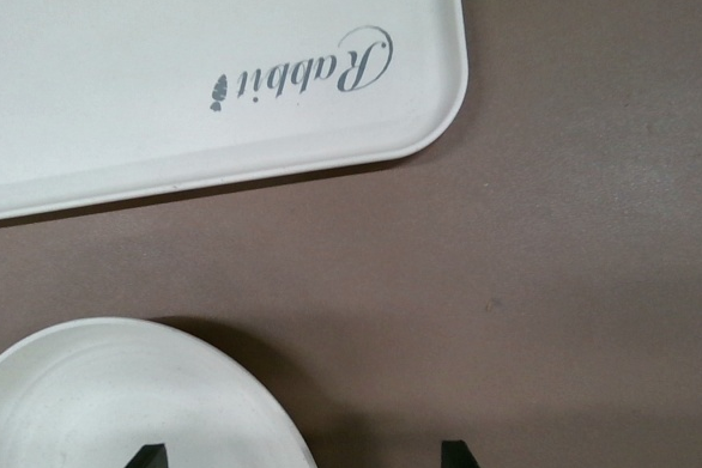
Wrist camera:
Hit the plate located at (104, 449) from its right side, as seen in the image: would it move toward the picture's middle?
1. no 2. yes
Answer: 1
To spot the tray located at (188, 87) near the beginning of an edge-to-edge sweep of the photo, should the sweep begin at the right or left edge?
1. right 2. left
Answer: 2
